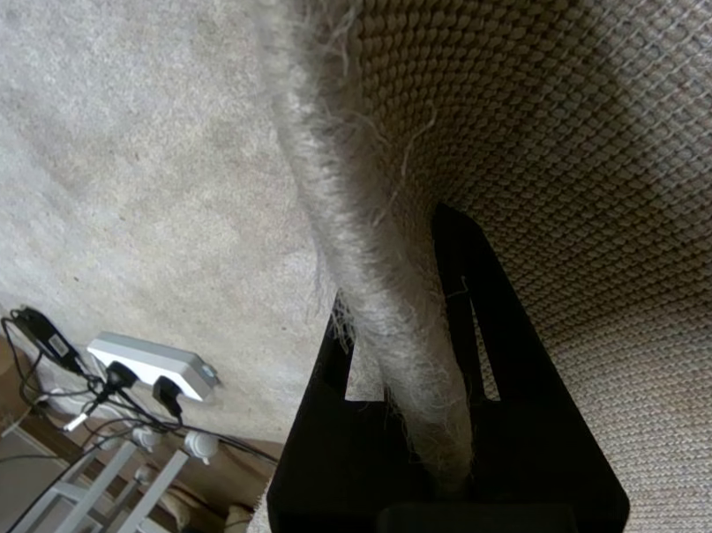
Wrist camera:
### i need the depth for point 281,412
Answer in centimeters.
63.8 cm.

### i need the depth for point 228,413
Answer in centimeters.
72.1 cm.

### i need the depth for point 106,292
Answer in centimeters.
63.0 cm.

### i need the depth for point 115,329
Answer in centimeters.
70.8 cm.

### i need the depth for point 118,73
Answer in centimeters.
34.8 cm.

